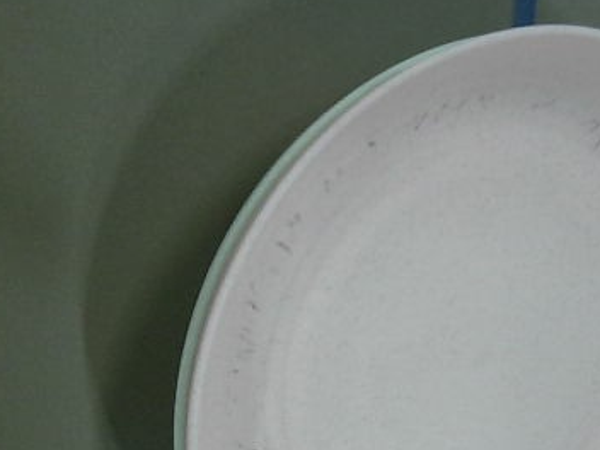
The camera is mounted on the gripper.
Input: Please tell me the depth of point (217, 173) as seen from the camera.
Output: 0.239 m
Input: Which has more distance from the camera: point (588, 237) or point (294, 224)?
Output: Point (588, 237)
Input: closest to cam between point (326, 430) and the cream plate seen at (184, 423)?
Output: The cream plate seen at (184, 423)
